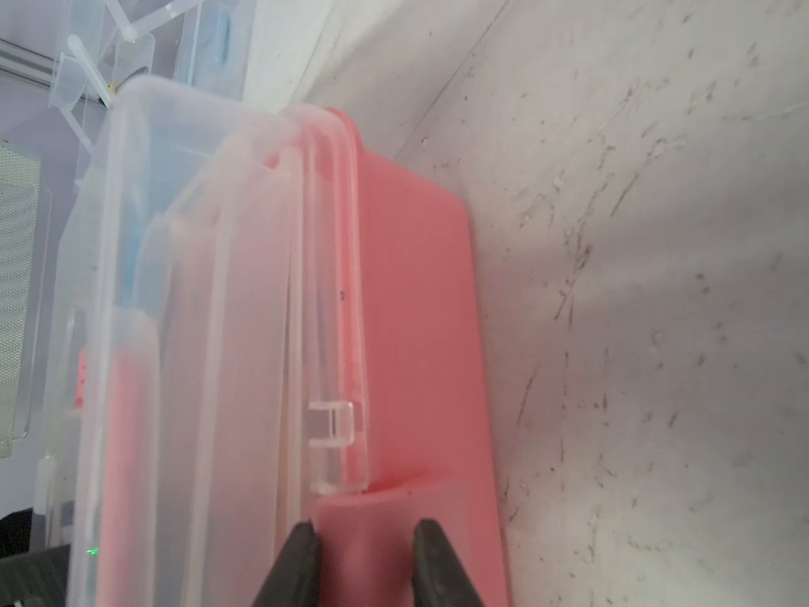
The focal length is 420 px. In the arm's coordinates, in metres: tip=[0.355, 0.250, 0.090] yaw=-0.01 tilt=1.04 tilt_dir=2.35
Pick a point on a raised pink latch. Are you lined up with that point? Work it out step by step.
Raised pink latch: at (372, 523)
Going straight down, the gripper lands at: (363, 545)
Offset right in the picture: about 0.006 m
Offset up in the picture: about 0.006 m
Picture right, in the arm's axes = (cos(yaw), sin(yaw)) = (cos(-0.01), sin(-0.01)) = (1.000, -0.010)
Picture up, in the arm's axes = (-sin(yaw), cos(yaw)) = (0.010, 1.000)
Move = offset right * picture right + offset up * picture up = 0.006 * (1.000, -0.010) + 0.006 * (0.010, 1.000) = (0.006, 0.006) m
Target = tip + move = (0.355, 0.250) + (0.006, 0.006) = (0.361, 0.256) m
Distance to move = sqrt(0.006^2 + 0.006^2) = 0.008 m
Lined up (within 0.02 m)? 0.008 < 0.02, so yes
